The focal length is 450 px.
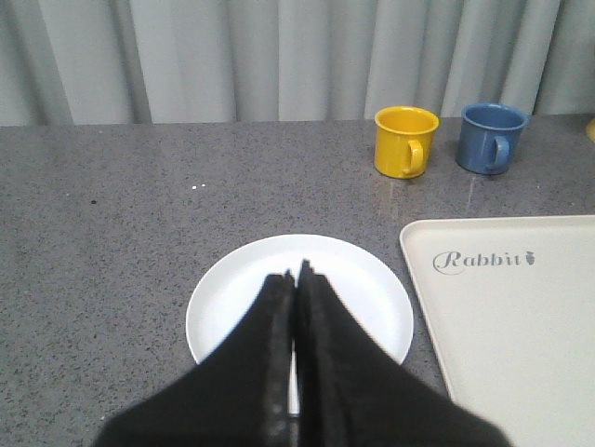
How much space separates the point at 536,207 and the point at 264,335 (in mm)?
508

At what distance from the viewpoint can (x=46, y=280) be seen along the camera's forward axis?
0.435 m

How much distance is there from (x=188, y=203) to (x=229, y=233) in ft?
0.252

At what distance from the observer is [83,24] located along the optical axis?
61.4 cm

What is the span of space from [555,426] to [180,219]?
388 mm

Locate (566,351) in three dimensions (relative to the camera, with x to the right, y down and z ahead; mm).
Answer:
(208, 115, 356)

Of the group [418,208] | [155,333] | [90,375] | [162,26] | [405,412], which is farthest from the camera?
[162,26]

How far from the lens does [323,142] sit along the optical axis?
0.652 metres

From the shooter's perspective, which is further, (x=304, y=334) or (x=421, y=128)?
(x=421, y=128)

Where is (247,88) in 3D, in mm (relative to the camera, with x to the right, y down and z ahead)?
(-76, -173, 688)

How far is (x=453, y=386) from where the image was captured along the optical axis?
1.102 ft

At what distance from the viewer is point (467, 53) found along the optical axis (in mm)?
654

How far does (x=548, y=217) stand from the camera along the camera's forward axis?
0.476m

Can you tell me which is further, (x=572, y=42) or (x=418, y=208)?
(x=572, y=42)

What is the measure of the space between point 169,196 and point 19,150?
0.871 feet

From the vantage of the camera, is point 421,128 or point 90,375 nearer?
point 90,375

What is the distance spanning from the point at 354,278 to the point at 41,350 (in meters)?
0.271

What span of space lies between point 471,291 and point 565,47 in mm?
461

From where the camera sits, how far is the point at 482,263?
1.444 feet

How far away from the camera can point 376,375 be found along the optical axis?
0.073m

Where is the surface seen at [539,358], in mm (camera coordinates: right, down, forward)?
(185, 119, 352)

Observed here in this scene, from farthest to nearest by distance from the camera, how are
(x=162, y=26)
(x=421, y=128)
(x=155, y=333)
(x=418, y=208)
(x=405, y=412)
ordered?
1. (x=162, y=26)
2. (x=421, y=128)
3. (x=418, y=208)
4. (x=155, y=333)
5. (x=405, y=412)

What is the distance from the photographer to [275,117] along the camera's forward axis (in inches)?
28.07
